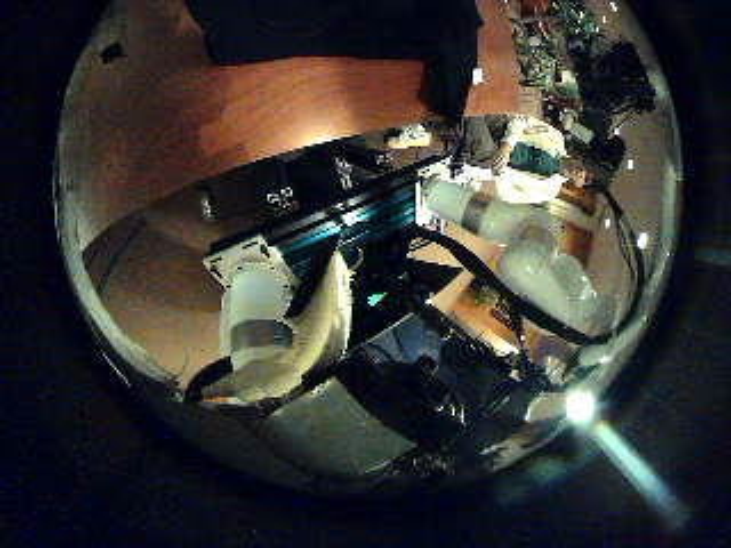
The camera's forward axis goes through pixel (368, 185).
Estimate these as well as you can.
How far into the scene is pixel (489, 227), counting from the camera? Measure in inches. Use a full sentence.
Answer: Looking through the camera, pixel (489, 227) is about 11.1 inches away.
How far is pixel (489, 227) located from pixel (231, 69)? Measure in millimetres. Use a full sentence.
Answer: From pixel (489, 227) to pixel (231, 69) it is 461 millimetres.
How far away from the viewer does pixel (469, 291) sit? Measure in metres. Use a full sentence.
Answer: Along the camera's viewing axis, pixel (469, 291) is 3.545 metres out.
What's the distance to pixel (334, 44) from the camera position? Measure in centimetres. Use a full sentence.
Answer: The range from the camera to pixel (334, 44) is 18.0 centimetres.
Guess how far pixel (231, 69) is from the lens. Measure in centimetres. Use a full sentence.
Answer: Seen from the camera, pixel (231, 69) lies at a depth of 13.5 centimetres.
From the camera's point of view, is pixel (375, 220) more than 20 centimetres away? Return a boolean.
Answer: True
